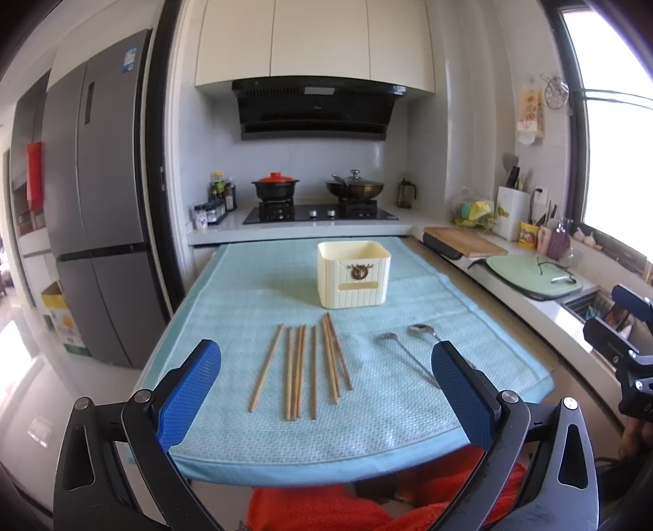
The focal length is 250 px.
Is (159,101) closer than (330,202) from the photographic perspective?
Yes

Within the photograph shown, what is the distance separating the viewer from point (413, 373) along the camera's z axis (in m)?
0.40

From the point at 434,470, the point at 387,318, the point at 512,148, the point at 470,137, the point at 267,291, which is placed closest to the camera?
the point at 434,470

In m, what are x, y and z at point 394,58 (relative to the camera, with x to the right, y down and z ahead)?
(0.368, -1.109, 0.932)

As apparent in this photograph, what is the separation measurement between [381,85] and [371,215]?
0.71m

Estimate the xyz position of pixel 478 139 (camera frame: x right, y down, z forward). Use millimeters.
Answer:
(813, -691, 1019)

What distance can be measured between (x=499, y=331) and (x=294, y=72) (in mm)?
1300

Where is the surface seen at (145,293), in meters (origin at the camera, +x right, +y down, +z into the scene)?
(-0.858, 0.113, 0.991)

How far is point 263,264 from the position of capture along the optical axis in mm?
832

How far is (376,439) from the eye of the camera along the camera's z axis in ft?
0.93

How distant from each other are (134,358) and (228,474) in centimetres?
138.3

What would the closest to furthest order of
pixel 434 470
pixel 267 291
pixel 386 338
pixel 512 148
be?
pixel 434 470
pixel 386 338
pixel 267 291
pixel 512 148

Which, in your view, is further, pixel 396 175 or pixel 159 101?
pixel 396 175

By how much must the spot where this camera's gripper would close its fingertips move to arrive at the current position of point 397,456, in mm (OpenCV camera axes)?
(100, 217, 131)

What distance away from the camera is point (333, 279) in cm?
55.8

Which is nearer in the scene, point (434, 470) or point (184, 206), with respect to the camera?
point (434, 470)

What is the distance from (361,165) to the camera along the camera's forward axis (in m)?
1.52

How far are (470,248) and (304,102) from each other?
3.639 ft

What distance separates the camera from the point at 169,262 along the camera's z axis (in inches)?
37.42

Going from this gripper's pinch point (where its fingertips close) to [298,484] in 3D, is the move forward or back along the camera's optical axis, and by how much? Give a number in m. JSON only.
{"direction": "forward", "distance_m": 0.107}

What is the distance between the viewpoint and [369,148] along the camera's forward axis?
4.857ft

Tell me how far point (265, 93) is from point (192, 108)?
38.7 centimetres

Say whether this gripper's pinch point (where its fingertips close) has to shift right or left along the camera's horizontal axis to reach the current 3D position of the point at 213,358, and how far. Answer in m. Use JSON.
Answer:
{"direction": "left", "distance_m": 0.050}

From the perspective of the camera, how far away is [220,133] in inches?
51.44

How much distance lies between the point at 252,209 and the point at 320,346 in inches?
45.93

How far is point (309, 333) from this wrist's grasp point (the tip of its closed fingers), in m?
0.39

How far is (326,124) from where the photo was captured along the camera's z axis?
1.30m
